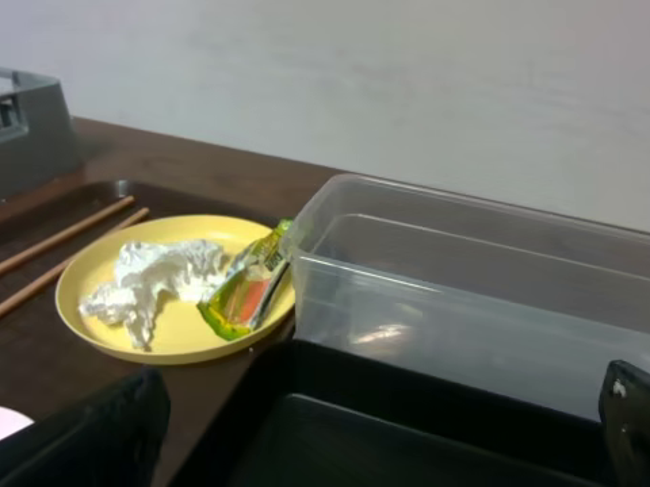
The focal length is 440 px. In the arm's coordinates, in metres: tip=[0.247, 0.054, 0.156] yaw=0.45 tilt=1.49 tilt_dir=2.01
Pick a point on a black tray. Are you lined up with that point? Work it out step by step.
Black tray: pixel (332, 420)
Where the gripper would land if lowered straight down: below the image
Offset right in the image ≈ -0.013 m
Offset up in the image ≈ 0.118 m
Image right, in the arm's axes = (cos(yaw), sin(yaw)) = (cos(0.45), sin(0.45)) = (0.900, 0.435)
Image up, in the arm's axes = (-sin(yaw), cos(yaw)) = (-0.435, 0.900)
Move = offset right · image right + offset up · image up = -0.013 · (0.900, 0.435) + 0.118 · (-0.435, 0.900) = (-0.063, 0.101) m
Goal = tip + move = (0.247, 0.054) + (-0.063, 0.101) = (0.184, 0.155) m
Distance to move = √((-0.063)² + 0.101²) = 0.119 m
Lined up (within 0.02 m)? 0.119 ≥ 0.02, so no
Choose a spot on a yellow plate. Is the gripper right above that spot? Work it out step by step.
Yellow plate: pixel (184, 344)
Where the gripper would land if lowered straight down: below the image
Offset right in the image ≈ -0.123 m
Offset up in the image ≈ 0.168 m
Image right, in the arm's axes = (cos(yaw), sin(yaw)) = (cos(0.45), sin(0.45)) = (0.900, 0.435)
Image up, in the arm's axes = (-sin(yaw), cos(yaw)) = (-0.435, 0.900)
Move = offset right · image right + offset up · image up = -0.123 · (0.900, 0.435) + 0.168 · (-0.435, 0.900) = (-0.184, 0.098) m
Goal = tip + move = (0.247, 0.054) + (-0.184, 0.098) = (0.063, 0.152) m
Distance to move = √((-0.184)² + 0.098²) = 0.208 m
Lined up (within 0.02 m)? 0.208 ≥ 0.02, so no
